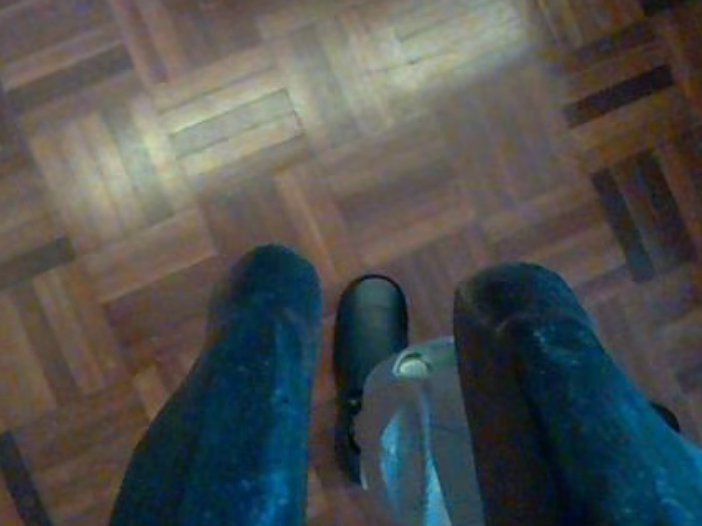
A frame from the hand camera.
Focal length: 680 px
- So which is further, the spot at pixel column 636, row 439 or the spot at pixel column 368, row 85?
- The spot at pixel column 368, row 85 is further away.
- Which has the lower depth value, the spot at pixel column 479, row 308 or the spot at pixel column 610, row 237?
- The nearer one is the spot at pixel column 479, row 308.
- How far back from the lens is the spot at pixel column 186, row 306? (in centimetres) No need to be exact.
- It's about 66 cm away.
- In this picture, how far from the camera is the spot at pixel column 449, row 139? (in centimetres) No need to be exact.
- The spot at pixel column 449, row 139 sits about 68 cm away.
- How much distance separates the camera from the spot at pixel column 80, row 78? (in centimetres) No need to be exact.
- I'd say 65 cm.
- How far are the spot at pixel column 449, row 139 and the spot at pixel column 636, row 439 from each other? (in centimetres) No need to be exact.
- It comes to 63 cm.
